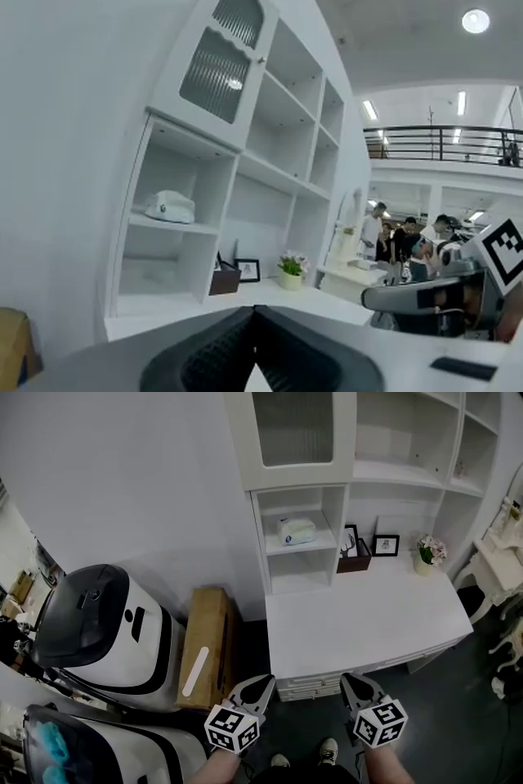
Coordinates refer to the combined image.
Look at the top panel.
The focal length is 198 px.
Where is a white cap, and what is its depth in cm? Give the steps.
Position in the image: (170, 208)
Endpoints: (168, 221), (173, 190)
Size in pixels = sqrt((173 - 168)**2 + (221 - 190)**2) = 31 px
Physical size ~ 8.4 cm
Depth = focal length * physical size / size in pixels = 198 * 8.4 / 31 = 53.7 cm
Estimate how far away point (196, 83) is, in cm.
46.3
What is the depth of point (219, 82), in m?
0.509
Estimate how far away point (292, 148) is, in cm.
94.0
